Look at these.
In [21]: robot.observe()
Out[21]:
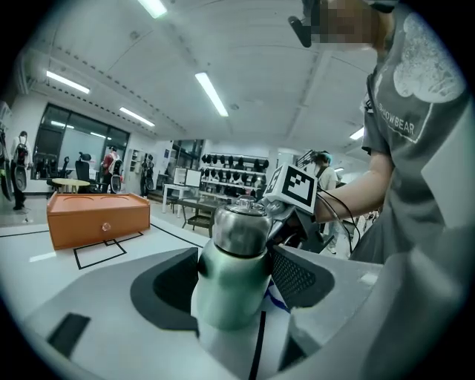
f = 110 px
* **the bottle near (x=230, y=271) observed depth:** 0.07 meters
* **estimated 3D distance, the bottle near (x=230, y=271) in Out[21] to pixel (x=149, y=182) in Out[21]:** 5.07 meters
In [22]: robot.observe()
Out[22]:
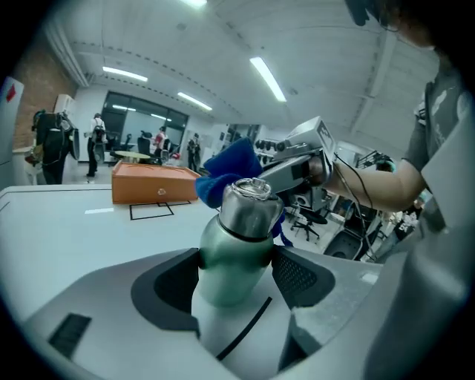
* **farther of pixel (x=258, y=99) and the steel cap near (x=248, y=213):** Pixel (x=258, y=99)
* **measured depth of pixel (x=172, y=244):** 0.16 meters
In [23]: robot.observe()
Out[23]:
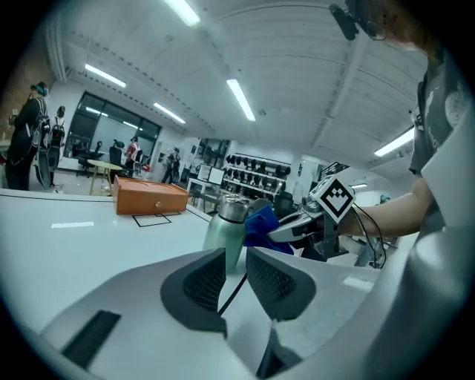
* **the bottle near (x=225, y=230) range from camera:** 0.18 meters
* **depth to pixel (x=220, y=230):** 0.18 meters
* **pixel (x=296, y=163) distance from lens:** 3.69 meters
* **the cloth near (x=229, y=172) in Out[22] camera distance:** 0.12 meters
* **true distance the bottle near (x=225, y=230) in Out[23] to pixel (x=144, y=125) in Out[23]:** 5.53 meters
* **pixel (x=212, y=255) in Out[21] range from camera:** 0.08 meters
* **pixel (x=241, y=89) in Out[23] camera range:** 1.53 meters
